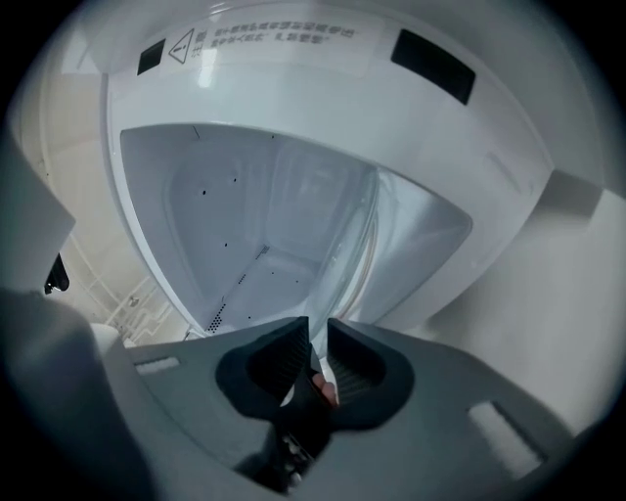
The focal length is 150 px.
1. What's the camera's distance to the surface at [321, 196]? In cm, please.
approximately 28.5 centimeters
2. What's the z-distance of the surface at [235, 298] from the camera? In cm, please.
approximately 24.7 centimeters
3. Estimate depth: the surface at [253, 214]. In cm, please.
approximately 26.8 centimeters
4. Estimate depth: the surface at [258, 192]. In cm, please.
approximately 25.1 centimeters
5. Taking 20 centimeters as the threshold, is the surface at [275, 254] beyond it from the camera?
yes
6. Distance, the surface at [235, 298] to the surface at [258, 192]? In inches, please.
approximately 8.0 inches
